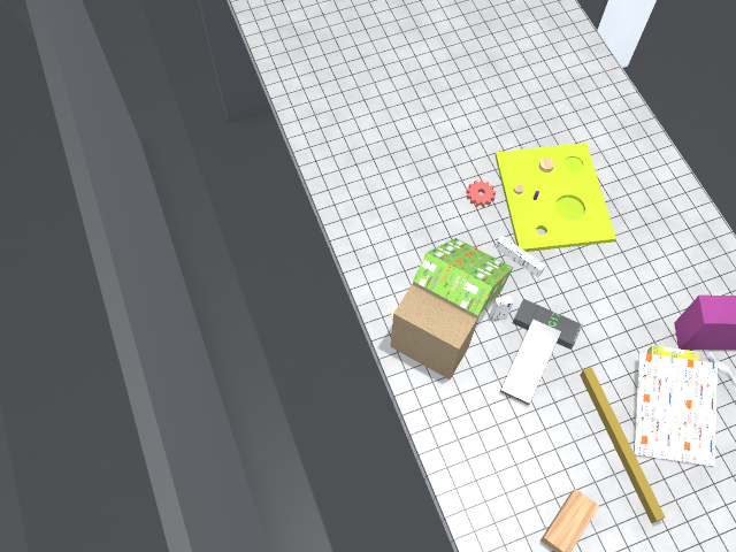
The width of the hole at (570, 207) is 5 centimetres.
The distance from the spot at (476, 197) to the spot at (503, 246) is 10 centimetres.
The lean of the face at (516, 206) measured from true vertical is 89°.
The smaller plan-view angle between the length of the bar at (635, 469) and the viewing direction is 20°.
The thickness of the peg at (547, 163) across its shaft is 2 centimetres.
